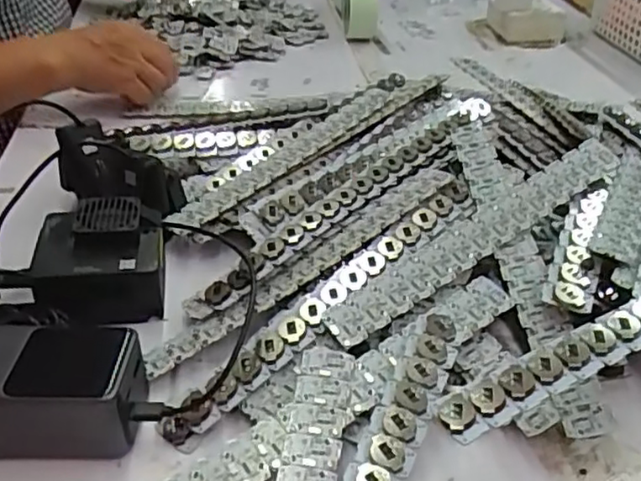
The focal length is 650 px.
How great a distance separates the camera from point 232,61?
2.659 feet

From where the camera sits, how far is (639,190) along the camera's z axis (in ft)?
1.497

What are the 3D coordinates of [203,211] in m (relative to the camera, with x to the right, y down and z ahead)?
(-0.089, -0.022, 0.504)

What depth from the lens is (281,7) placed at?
0.986 m

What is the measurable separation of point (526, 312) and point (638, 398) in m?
0.086

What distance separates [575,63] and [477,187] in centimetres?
47.5

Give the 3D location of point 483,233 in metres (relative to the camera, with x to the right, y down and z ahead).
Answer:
(0.110, -0.005, 0.434)

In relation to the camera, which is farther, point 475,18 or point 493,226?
point 475,18

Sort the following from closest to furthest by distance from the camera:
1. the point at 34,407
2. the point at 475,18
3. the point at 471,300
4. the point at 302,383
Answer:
the point at 34,407 → the point at 302,383 → the point at 471,300 → the point at 475,18

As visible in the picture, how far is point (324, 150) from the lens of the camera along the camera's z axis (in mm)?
557

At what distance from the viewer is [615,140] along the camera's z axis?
512 mm

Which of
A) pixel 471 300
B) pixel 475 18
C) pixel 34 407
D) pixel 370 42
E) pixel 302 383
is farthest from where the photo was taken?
pixel 475 18

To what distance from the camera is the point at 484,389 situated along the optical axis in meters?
0.322

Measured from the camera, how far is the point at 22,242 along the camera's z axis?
548 millimetres

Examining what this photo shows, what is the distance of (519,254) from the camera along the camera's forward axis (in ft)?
1.405

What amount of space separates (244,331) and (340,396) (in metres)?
0.080

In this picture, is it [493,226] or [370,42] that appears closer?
[493,226]

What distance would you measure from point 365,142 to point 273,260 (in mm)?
161

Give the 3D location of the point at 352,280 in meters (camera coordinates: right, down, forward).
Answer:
(0.021, 0.026, 0.424)

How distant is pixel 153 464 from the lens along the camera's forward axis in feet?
1.165

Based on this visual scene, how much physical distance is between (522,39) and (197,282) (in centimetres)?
64.9

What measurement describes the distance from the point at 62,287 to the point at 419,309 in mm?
226
